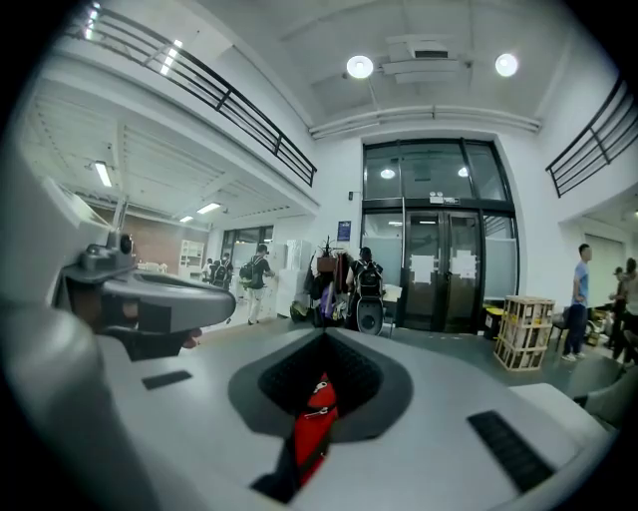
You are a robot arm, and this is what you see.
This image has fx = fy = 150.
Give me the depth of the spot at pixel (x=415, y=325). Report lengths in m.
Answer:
2.609 m.
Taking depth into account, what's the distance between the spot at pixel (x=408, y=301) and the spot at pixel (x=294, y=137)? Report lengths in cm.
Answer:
449.6 cm.
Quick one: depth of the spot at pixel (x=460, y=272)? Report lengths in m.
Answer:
2.360 m.
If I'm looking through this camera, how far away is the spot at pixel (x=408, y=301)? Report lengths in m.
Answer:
2.749 m.
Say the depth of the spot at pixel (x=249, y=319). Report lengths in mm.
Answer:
2618 mm.
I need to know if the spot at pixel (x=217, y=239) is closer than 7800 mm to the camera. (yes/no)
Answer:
Yes.
